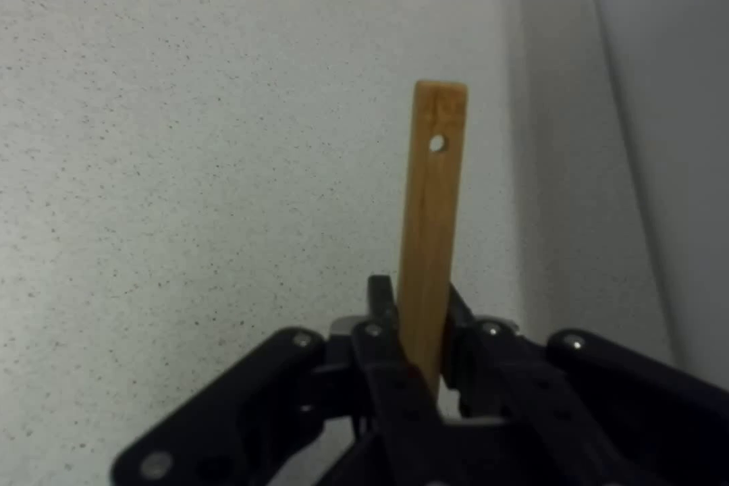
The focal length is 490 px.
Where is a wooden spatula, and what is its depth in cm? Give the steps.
Location: (432, 209)
Edge pixels: (401, 236), (453, 240)
Size in the image = sqrt((453 - 401)^2 + (240 - 236)^2) = 52 px
Actual size: about 1.4 cm
Distance from the camera = focal length * actual size / size in the image = 490 * 1.4 / 52 = 13.2 cm
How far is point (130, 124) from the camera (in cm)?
29.5
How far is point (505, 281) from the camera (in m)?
0.450
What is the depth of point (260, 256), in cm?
31.4
